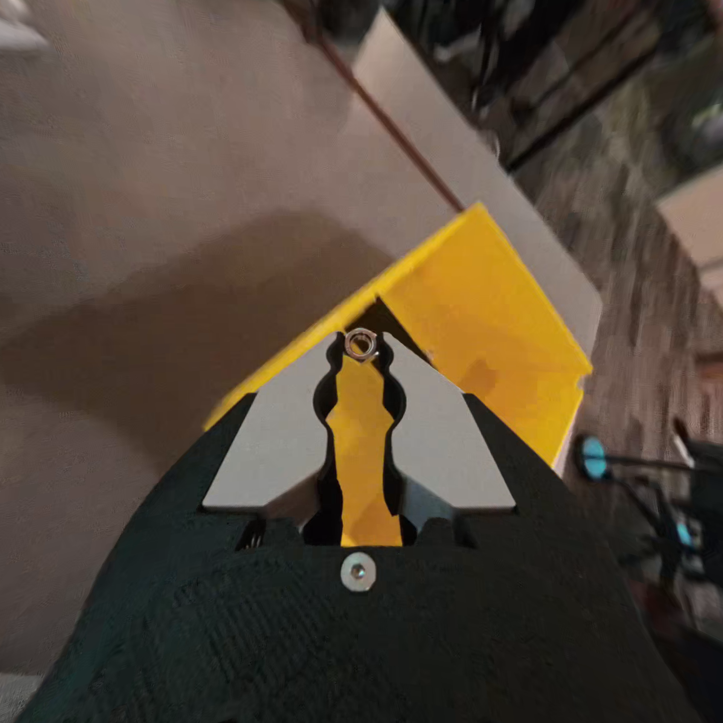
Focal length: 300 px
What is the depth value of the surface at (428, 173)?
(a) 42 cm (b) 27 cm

a

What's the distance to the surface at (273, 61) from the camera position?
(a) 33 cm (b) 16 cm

a

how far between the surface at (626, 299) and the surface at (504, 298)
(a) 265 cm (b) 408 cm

a

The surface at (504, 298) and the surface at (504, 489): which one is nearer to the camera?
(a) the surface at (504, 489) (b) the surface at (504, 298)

a

